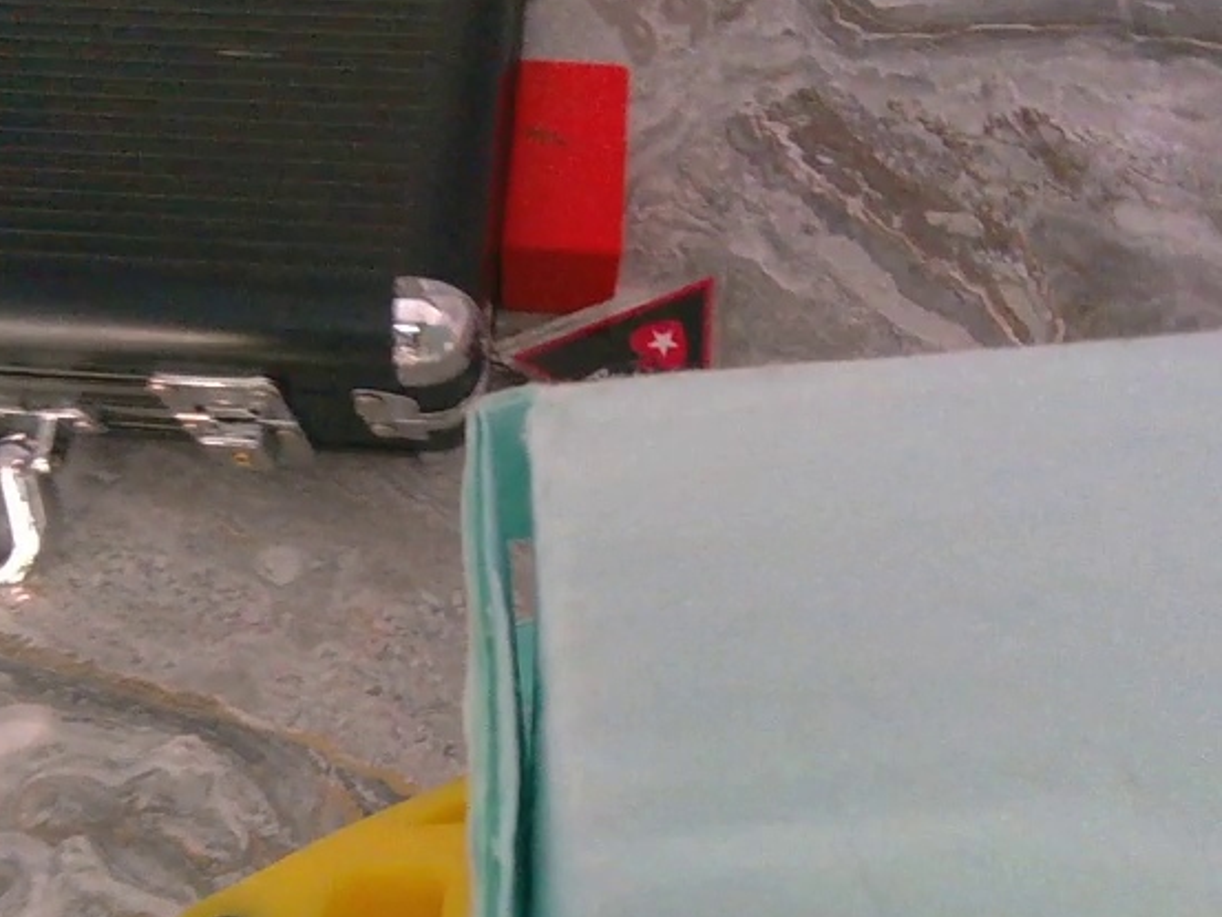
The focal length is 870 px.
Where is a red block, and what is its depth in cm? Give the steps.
Pixel: (562, 241)
Opposite edges: (557, 313), (574, 61)
Size in pixels = √((574 - 557)² + (313 - 61)²) = 253 px
Actual size ≈ 6.6 cm
Depth = focal length · actual size / size in pixels = 870 · 6.6 / 253 = 22.7 cm
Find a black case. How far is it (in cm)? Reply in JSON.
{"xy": [193, 202], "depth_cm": 16.9}
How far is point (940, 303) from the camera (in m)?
0.237
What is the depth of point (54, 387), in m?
0.181
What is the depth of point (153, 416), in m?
0.192
